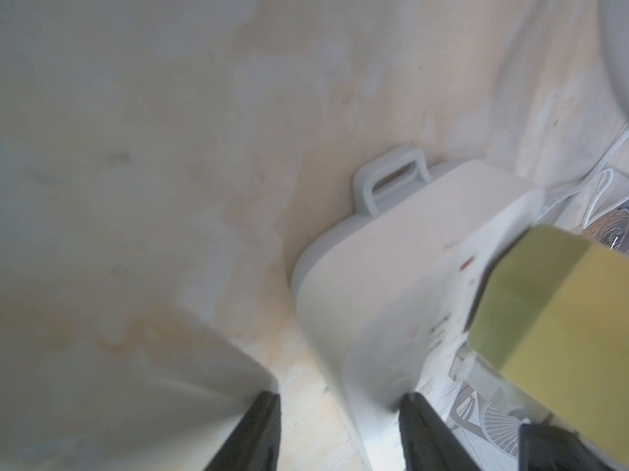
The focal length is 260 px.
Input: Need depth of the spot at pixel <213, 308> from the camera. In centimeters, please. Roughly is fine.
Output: 6 centimeters, roughly.
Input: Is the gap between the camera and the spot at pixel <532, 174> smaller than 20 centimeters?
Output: yes
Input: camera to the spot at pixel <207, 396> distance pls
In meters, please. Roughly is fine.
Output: 0.08 meters or so.
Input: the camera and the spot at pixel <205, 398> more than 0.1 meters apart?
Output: no
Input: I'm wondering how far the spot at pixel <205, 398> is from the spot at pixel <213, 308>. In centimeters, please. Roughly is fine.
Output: ~3 centimeters
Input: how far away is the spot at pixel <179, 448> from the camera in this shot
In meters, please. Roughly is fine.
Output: That's 0.08 meters.
